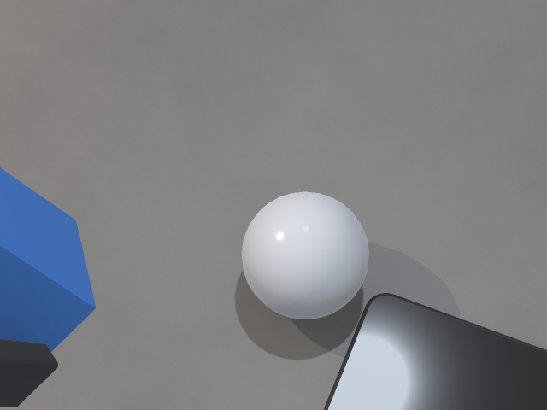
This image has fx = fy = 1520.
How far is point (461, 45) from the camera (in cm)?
75.7
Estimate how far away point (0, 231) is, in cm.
52.0
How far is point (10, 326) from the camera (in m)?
0.532
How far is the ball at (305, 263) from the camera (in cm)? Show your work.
Physical size ≈ 5.5 cm
Opposite edges: (305, 192), (305, 319)
Apparent size = 319 - 192 = 127 px
Distance = focal length × physical size / apparent size = 1520 × 5.5 / 127 = 65.8 cm
